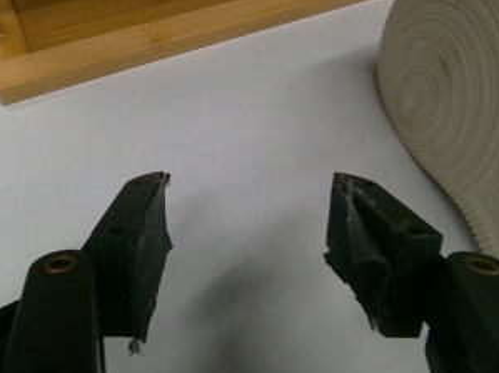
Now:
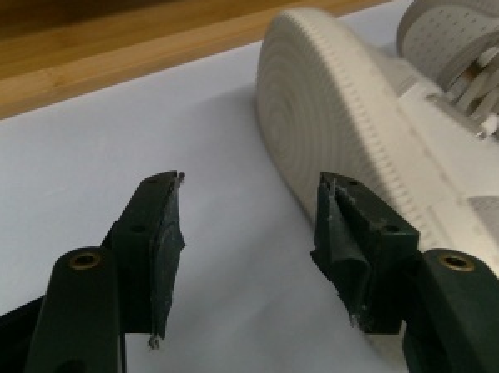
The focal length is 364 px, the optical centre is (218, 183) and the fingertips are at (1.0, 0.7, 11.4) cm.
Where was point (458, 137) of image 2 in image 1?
out of view
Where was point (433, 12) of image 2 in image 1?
out of view
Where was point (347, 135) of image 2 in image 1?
out of view
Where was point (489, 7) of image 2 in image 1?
out of view
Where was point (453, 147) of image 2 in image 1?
out of view
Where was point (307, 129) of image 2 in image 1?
[474, 94]
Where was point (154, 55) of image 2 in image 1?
[258, 12]
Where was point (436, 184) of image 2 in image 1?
out of view
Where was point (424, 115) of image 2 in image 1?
out of view
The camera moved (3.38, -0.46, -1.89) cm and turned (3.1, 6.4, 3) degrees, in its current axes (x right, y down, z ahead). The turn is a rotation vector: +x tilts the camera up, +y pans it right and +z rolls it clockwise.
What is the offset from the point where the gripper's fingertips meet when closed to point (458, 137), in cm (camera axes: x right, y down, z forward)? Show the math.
Same point in image 1: out of view, so can't triangulate
Depth ≈ 12.8 cm
Right of the camera = (x - centre x) * depth / focal length = (458 - 218) * 12.8 / 364 = 8.4 cm
Down from the camera = (y - centre y) * depth / focal length = (137 - 183) * 12.8 / 364 = -1.6 cm
From the fingertips = (right, down, depth) - fingertips = (8.4, -1.6, 12.8) - (1.0, 0.7, 11.4) = (7.4, -2.3, 1.4) cm
Is that point where the fingertips would close? no
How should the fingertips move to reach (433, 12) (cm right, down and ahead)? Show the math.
Same point in image 1: out of view, so can't triangulate
Depth ≈ 20.9 cm
Right of the camera ≈ 12.5 cm
Down from the camera ≈ -10.0 cm
From the fingertips = (right, down, depth) - fingertips = (12.5, -10.0, 20.9) - (1.0, 0.7, 11.4) = (11.5, -10.7, 9.5) cm
Is that point where the fingertips would close? no
